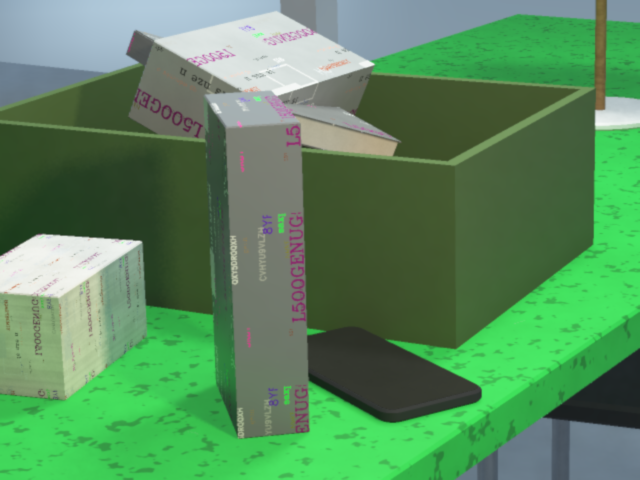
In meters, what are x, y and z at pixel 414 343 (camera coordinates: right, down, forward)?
(0.061, 0.066, 1.196)

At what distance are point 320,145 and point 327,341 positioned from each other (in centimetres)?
17.5

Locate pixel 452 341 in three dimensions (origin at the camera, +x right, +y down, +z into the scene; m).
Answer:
(0.084, 0.064, 1.183)

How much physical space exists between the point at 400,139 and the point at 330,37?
2869mm

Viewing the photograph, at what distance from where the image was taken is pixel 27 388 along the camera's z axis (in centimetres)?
111.8

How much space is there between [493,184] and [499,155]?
2.0 cm

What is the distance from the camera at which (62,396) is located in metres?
1.112

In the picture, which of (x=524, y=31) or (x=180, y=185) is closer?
(x=180, y=185)

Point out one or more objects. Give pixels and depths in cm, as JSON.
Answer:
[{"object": "box", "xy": [67, 312], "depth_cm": 110.7}]

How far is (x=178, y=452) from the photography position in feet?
3.380

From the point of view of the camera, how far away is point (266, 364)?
103.7cm

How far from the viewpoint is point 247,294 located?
1024 millimetres

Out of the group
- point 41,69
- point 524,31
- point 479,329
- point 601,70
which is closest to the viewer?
point 479,329

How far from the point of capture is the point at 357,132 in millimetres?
1311

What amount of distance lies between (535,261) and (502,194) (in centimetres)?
8.7

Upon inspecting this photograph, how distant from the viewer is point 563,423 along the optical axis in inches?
113.09

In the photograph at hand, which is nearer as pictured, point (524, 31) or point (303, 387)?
point (303, 387)

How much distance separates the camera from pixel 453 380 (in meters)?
1.105
